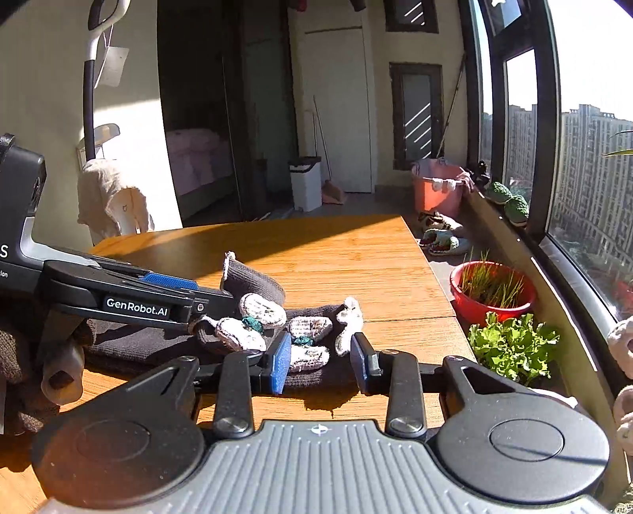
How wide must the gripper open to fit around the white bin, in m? 0.23 metres
